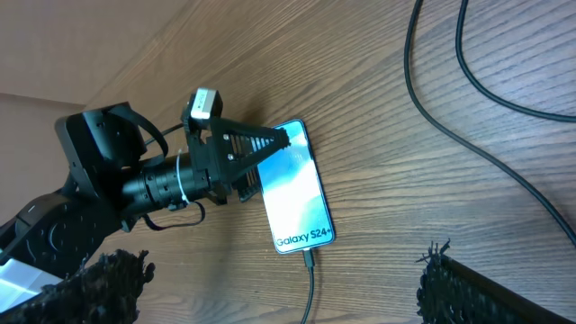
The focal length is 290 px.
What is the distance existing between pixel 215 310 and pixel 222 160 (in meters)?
0.35

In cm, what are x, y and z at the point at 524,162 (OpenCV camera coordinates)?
(20.2, 0.2, 24.4)

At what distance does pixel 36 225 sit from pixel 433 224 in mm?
361

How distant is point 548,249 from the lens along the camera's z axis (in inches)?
9.28

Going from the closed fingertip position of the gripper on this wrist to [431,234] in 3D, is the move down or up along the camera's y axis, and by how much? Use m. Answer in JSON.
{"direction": "down", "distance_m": 0.039}

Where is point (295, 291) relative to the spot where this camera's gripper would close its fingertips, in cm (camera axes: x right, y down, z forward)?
(1.4, 14.3, 30.2)

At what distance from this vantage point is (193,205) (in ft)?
1.77

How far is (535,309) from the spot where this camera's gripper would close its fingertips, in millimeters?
63

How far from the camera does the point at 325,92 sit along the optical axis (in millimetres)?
363

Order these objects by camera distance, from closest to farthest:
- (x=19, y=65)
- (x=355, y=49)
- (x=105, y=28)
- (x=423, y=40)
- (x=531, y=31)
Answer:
(x=531, y=31) < (x=423, y=40) < (x=355, y=49) < (x=105, y=28) < (x=19, y=65)

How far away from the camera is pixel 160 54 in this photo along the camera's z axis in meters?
0.61

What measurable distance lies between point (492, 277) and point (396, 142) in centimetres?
15.0

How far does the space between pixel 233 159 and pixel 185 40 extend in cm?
37.0

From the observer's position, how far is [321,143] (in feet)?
1.21

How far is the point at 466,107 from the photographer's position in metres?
0.27

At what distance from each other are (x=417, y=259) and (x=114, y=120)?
0.34m

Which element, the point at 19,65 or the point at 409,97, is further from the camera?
the point at 19,65

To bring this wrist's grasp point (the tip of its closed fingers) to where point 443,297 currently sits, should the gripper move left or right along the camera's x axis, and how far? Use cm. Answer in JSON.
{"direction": "right", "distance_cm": 4.6}

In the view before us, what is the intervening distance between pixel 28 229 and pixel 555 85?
0.45 metres

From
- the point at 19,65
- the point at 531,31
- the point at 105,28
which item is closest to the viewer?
the point at 531,31

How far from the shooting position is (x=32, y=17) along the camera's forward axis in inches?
20.59

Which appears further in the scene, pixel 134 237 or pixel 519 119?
pixel 134 237

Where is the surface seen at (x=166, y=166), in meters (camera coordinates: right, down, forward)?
(-0.130, 0.006, 0.318)

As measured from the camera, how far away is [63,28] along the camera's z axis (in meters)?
0.56

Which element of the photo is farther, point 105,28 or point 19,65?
point 19,65

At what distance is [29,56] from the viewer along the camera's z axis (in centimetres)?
62.7

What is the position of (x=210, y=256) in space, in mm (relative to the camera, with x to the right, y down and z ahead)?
(-133, 170, 514)
